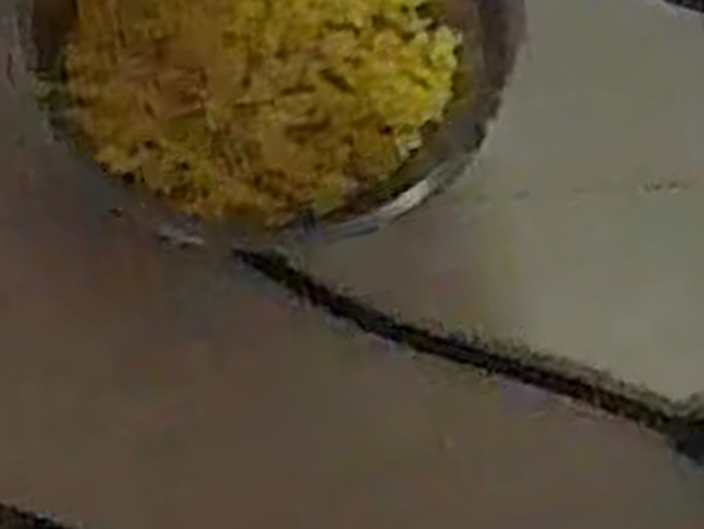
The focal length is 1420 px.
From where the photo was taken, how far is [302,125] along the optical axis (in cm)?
51.6

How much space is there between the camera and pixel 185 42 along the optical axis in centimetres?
50.5

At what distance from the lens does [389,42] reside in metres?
0.519

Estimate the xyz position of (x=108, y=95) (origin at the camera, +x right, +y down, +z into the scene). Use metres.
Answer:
(-0.086, -0.060, 0.500)

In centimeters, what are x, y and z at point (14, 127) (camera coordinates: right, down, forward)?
(-12.0, -5.0, 49.9)

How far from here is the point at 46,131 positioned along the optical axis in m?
0.501

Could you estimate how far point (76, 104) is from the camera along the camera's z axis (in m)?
0.498

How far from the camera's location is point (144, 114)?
0.504 m

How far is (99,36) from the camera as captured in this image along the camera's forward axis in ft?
1.630

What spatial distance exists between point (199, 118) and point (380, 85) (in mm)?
65

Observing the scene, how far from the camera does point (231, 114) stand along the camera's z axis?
50.9cm

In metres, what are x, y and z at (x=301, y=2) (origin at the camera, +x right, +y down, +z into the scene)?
(-0.019, -0.093, 0.520)

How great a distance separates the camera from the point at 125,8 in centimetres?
50.1
